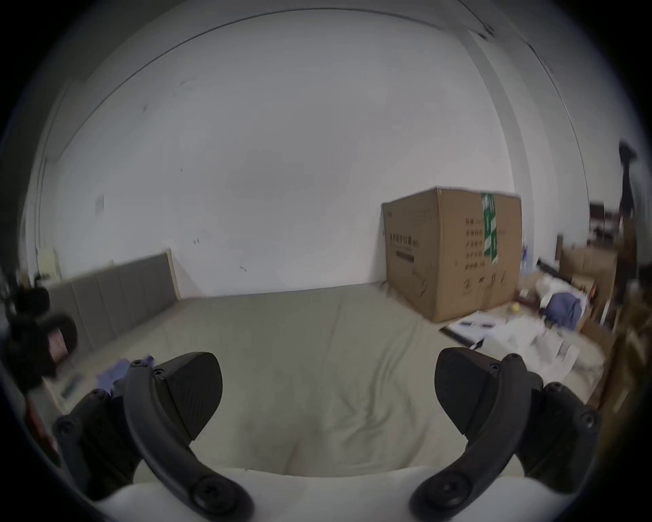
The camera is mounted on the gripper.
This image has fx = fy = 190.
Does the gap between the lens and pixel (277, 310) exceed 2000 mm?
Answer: no
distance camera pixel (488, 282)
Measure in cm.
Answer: 61.3 cm
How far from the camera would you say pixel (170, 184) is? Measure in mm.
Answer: 1044 mm
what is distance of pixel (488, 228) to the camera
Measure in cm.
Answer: 57.2 cm
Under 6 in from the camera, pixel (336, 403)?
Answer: no
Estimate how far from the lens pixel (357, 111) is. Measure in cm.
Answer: 102.3 cm
